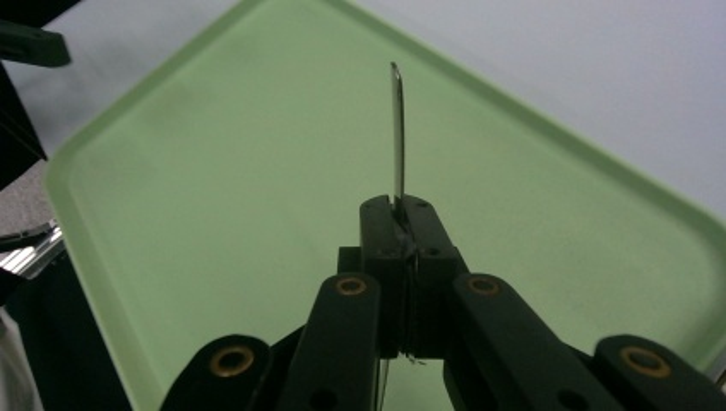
What distance is there between the green tray at column 213, row 197 and the point at column 327, row 307 (centimeters)? Number only.
Answer: 21.4
